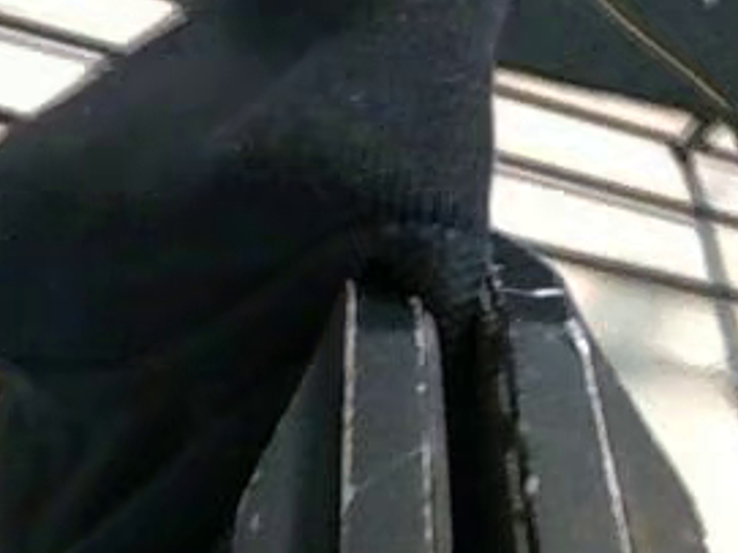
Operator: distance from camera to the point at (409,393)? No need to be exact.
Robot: Roughly 8 centimetres.
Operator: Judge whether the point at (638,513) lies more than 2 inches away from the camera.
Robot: Yep.
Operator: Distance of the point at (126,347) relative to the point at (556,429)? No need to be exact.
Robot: Roughly 6 centimetres.
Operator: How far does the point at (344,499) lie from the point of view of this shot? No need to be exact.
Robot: It's 7 centimetres away.
